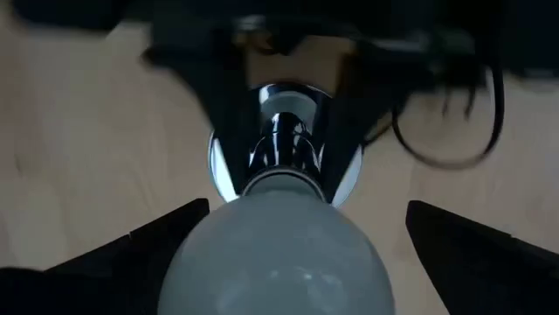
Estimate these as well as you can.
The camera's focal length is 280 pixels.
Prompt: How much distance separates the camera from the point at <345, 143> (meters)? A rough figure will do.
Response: approximately 0.14 m

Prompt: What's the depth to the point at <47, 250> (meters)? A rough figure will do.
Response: approximately 0.24 m

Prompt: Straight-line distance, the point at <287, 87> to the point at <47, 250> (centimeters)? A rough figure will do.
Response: approximately 24 cm

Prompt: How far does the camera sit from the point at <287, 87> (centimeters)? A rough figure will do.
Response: approximately 18 cm

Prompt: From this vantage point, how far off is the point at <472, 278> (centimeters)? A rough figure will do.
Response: approximately 7 cm

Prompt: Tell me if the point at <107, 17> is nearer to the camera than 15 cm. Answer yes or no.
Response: yes

